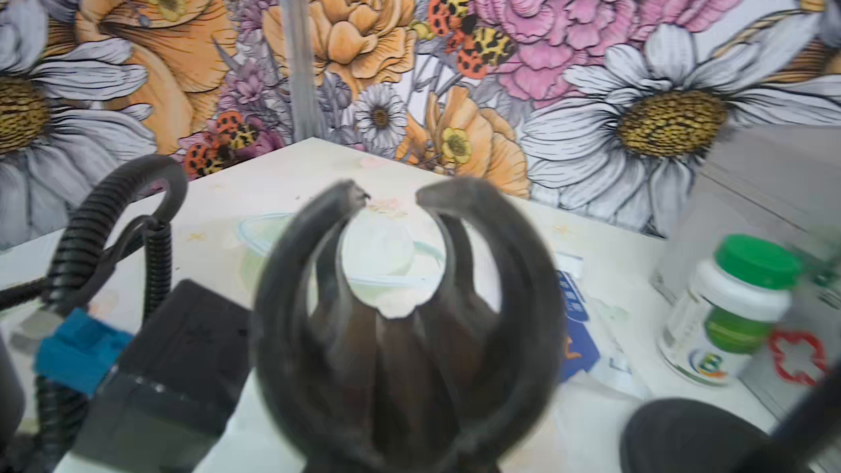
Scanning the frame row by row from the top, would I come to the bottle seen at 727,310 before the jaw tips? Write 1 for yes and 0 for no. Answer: 1
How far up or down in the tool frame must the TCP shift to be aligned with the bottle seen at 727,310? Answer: down: 74 mm
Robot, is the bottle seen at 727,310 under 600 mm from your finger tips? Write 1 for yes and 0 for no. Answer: 1
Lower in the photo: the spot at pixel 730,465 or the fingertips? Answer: the spot at pixel 730,465
